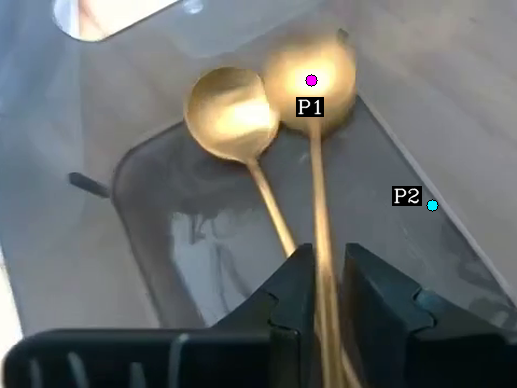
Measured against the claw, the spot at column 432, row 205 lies right.
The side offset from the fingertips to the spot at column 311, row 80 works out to 6 mm to the left.
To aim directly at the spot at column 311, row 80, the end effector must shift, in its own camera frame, up.
